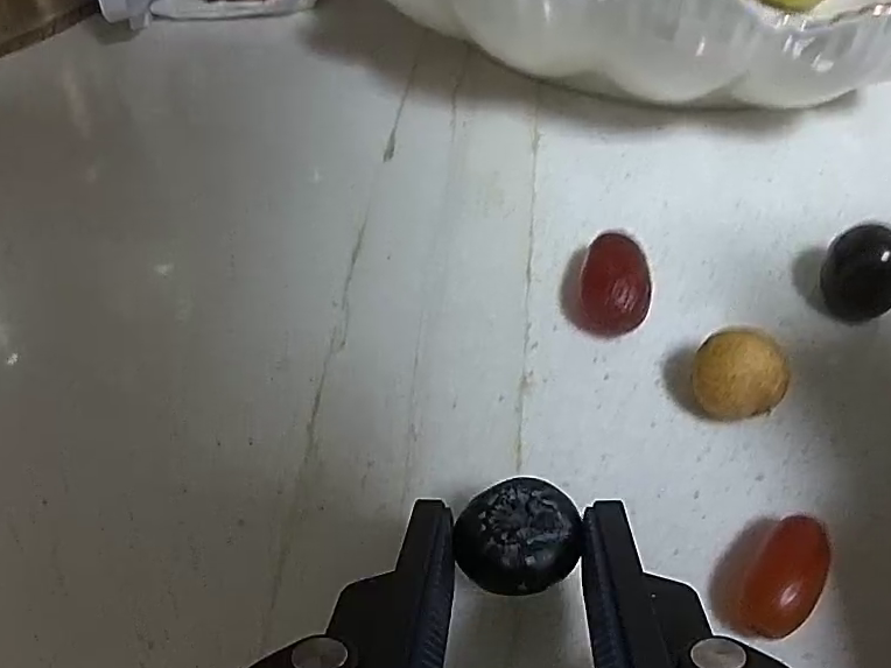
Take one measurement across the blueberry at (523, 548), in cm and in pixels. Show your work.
Actual size ≈ 2.0 cm
Opposite edges: (488, 489), (548, 589)
Apparent size = sqrt((548 - 488)^2 + (589 - 489)^2) = 117 px
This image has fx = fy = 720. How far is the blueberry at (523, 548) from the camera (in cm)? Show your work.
Depth = focal length * actual size / apparent size = 720 * 2.0 / 117 = 12.3 cm
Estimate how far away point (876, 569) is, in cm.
14.4
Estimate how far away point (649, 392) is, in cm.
17.4
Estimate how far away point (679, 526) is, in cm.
15.1
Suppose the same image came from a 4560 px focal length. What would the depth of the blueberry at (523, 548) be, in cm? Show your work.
Depth = focal length * actual size / apparent size = 4560 * 2.0 / 117 = 77.9 cm
